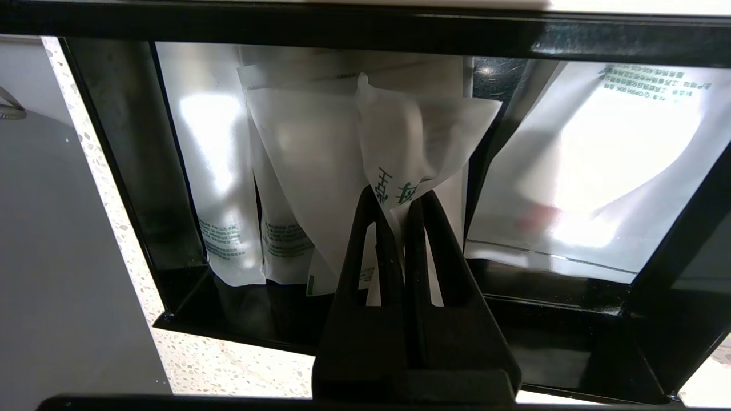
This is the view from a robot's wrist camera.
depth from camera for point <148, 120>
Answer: 135 millimetres
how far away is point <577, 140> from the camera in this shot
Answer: 119 millimetres
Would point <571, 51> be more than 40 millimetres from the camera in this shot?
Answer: yes
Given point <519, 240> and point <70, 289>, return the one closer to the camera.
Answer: point <519, 240>
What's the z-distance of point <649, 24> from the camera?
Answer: 65 millimetres
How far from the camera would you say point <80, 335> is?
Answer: 1199 millimetres
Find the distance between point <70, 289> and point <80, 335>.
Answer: 226 millimetres
